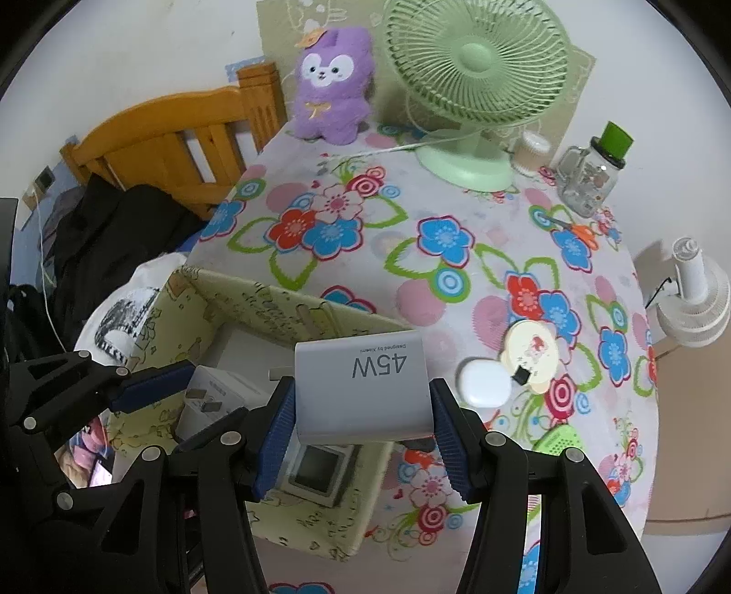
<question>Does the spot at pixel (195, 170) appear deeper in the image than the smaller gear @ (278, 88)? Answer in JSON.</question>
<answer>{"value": null}</answer>
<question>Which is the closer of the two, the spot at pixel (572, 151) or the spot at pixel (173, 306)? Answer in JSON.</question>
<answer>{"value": "spot at pixel (173, 306)"}</answer>
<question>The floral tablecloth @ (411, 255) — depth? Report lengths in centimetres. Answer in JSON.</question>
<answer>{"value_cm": 32}</answer>
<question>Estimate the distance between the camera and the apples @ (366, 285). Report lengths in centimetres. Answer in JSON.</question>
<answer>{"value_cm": null}</answer>
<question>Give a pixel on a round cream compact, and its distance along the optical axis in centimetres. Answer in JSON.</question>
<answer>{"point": [532, 357], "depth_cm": 26}</answer>
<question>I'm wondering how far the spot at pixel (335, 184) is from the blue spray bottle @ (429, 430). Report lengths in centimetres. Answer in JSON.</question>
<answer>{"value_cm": null}</answer>
